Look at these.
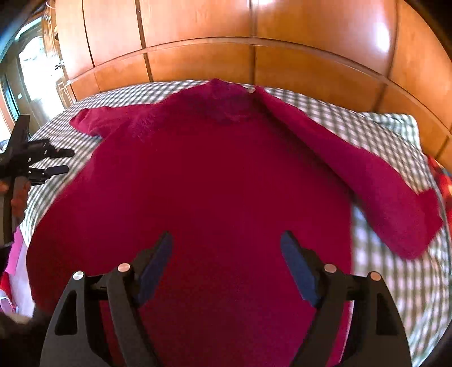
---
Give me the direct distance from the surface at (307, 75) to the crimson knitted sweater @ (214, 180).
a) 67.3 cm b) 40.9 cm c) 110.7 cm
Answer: b
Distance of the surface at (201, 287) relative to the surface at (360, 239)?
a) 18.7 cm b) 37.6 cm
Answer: a
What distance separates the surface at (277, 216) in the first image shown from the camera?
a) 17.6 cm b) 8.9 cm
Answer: a
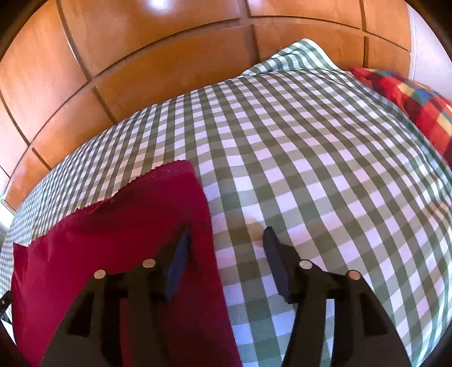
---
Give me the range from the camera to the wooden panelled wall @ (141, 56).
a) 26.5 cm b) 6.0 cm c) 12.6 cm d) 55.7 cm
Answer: a
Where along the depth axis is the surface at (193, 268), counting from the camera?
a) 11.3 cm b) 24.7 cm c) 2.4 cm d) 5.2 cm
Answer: a
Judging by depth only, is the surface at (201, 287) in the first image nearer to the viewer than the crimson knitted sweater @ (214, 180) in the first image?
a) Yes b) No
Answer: a
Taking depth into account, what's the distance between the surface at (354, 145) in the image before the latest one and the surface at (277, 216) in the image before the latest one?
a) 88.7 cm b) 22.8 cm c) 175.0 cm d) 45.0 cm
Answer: b
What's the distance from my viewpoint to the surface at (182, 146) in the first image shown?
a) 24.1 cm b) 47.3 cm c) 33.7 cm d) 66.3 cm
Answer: a
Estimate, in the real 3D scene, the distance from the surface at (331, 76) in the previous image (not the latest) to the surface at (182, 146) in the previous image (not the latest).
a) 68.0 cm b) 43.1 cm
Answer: b
